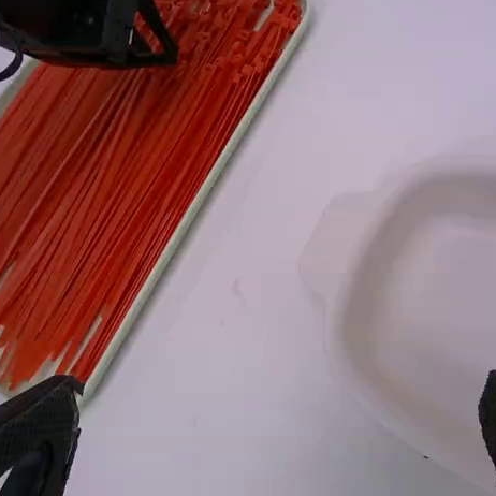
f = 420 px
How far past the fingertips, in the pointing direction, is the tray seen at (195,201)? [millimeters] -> 203 millimeters
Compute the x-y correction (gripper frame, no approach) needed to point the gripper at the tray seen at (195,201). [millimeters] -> 59 millimeters left, then 28 millimeters down
